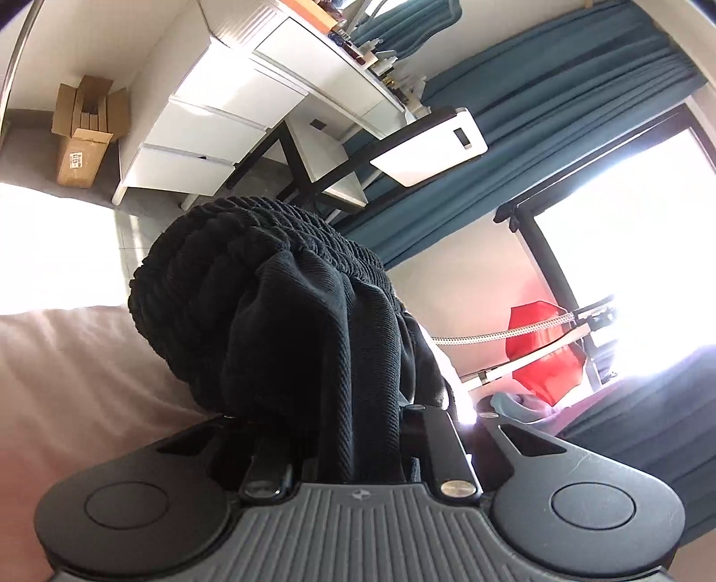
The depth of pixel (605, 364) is 1.39 m.
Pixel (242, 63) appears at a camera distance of 0.64 m.
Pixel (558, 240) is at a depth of 1.52 m.
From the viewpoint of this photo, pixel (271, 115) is 0.87 m away.
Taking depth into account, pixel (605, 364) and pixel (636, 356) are 0.18 m apart.
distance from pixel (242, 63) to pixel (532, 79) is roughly 1.52 m
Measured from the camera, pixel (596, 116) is 1.14 m away.
